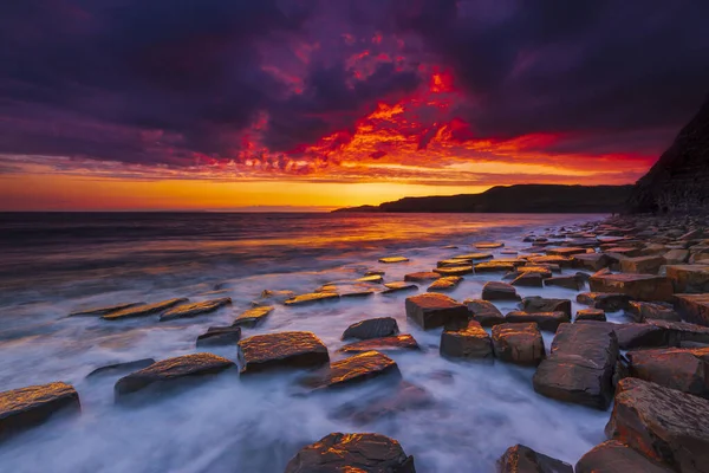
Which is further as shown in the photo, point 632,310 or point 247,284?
point 247,284

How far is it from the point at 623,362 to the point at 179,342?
291cm

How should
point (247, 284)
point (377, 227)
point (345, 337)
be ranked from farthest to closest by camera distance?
point (377, 227)
point (247, 284)
point (345, 337)

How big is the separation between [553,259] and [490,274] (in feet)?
3.52

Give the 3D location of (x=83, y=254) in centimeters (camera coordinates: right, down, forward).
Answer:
(-929, 63, 1128)

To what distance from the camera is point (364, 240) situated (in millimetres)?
14047

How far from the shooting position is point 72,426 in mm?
1499

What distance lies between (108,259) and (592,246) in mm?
12560

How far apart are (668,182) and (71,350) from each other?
22.3 meters

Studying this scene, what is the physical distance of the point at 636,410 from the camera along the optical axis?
112 centimetres

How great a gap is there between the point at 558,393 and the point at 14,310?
5.88 m

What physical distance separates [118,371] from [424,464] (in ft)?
6.21

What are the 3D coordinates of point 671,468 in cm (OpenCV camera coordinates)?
(97, 71, 101)

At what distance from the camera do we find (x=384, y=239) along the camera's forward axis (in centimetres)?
1433

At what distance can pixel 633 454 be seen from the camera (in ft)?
3.41

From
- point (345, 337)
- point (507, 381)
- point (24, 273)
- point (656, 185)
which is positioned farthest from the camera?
point (656, 185)

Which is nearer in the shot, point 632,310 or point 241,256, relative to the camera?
point 632,310

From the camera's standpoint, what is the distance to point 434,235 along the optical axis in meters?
15.3

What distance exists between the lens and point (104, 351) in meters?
2.49

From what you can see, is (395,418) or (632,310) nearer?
(395,418)

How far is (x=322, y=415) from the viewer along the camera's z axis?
153cm

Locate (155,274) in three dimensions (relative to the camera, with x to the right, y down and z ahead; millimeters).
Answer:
(-4143, 799, 6852)

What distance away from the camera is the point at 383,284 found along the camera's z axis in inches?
176
